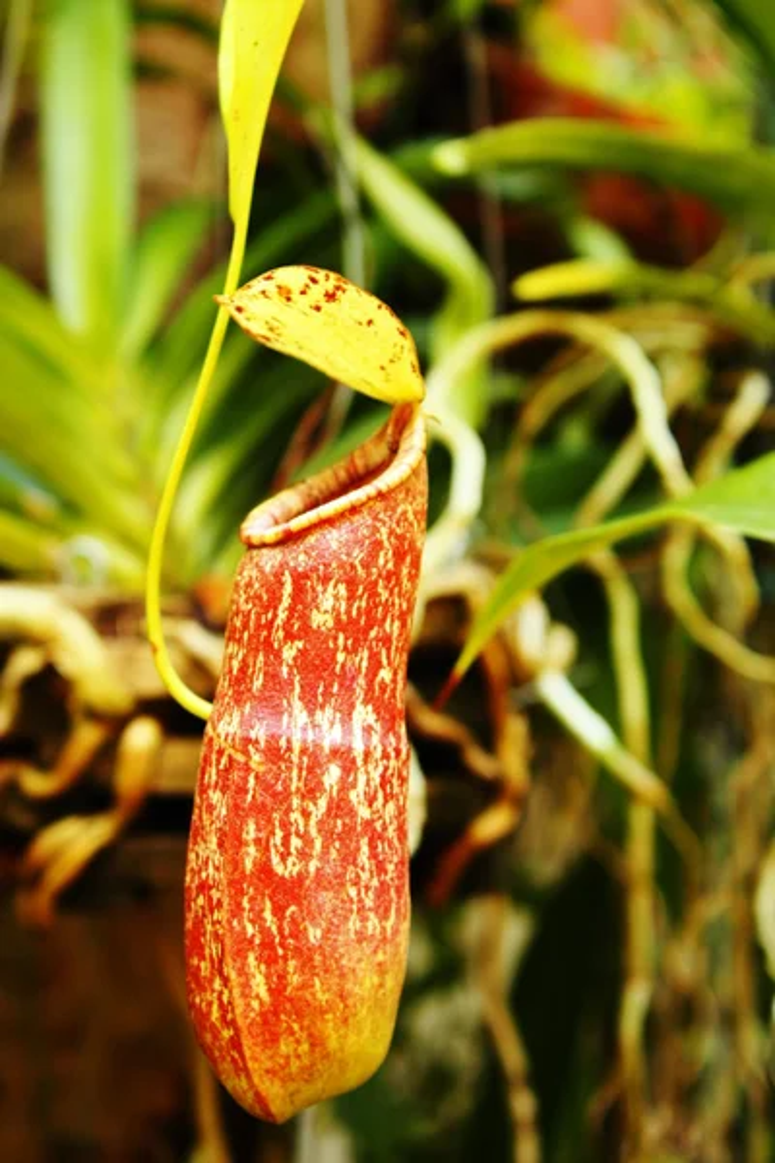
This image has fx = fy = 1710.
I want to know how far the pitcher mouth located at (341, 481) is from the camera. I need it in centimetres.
34 cm
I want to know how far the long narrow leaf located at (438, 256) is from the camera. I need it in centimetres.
53 cm
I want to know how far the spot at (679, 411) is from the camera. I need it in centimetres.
61 cm
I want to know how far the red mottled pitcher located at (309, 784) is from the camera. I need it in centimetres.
30 cm
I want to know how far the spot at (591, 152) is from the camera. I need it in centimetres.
53 cm
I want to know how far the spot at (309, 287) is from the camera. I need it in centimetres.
29 cm
